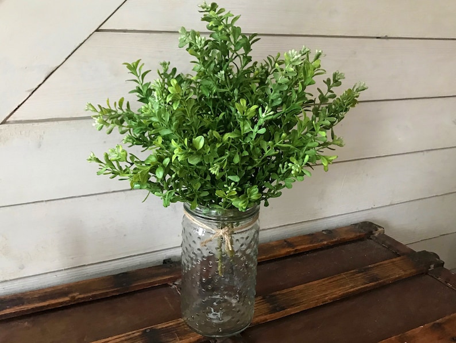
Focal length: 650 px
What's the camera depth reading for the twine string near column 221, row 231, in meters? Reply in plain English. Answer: The depth at the twine string near column 221, row 231 is 0.820 meters.
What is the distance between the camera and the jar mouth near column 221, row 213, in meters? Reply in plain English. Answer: The distance from the camera to the jar mouth near column 221, row 213 is 0.814 meters.
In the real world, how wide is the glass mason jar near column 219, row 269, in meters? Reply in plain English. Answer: To grasp the glass mason jar near column 219, row 269, the gripper must open about 0.099 meters.
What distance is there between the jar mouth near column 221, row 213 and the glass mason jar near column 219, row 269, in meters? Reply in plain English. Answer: The 3D distance between the jar mouth near column 221, row 213 and the glass mason jar near column 219, row 269 comes to 0.091 meters.
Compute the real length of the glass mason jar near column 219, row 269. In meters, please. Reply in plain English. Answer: The maximum extent of the glass mason jar near column 219, row 269 is roughly 0.170 meters.
